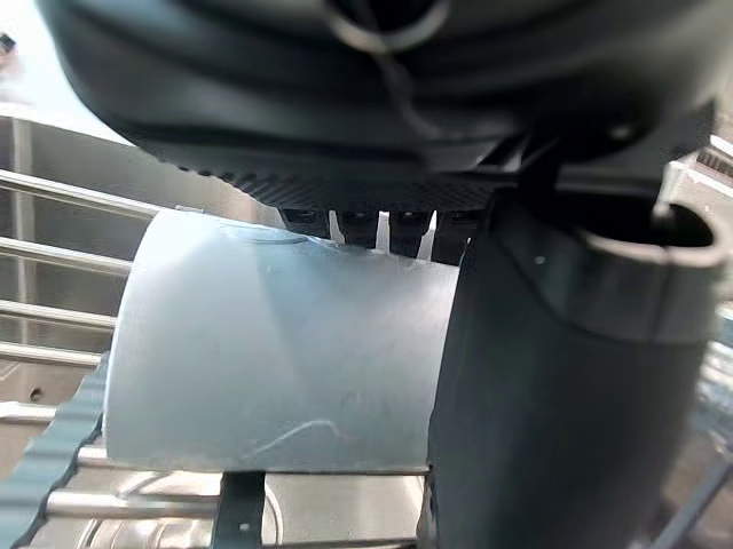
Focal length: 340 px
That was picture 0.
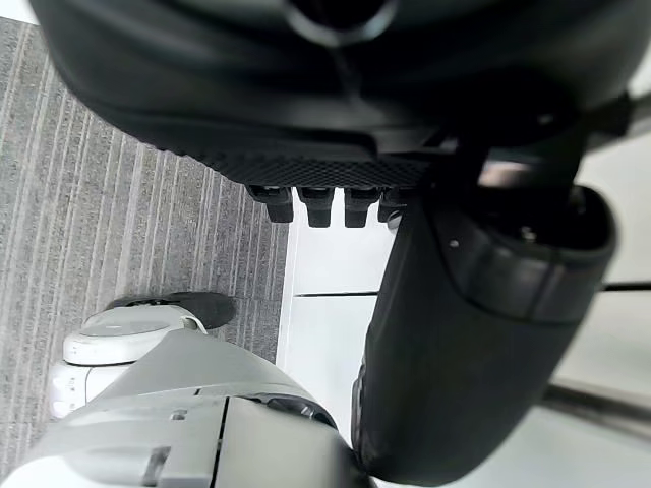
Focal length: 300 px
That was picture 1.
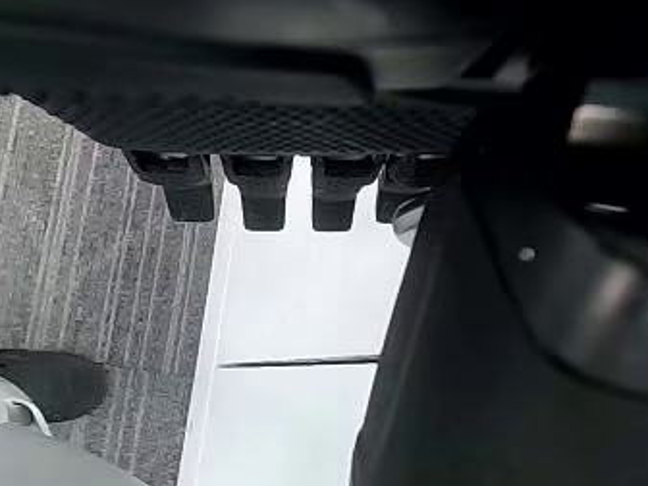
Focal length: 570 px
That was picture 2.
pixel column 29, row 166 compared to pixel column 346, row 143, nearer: pixel column 346, row 143
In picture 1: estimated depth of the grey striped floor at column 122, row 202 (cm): 52.7
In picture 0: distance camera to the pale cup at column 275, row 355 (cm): 7.7
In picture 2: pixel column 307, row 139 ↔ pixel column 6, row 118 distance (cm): 59.8
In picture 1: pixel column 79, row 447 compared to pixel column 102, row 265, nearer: pixel column 79, row 447
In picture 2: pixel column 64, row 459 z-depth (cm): 14.6
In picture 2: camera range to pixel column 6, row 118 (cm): 57.3
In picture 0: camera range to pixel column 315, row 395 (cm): 7.7
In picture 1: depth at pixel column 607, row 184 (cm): 11.7
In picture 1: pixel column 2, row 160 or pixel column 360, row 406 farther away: pixel column 2, row 160
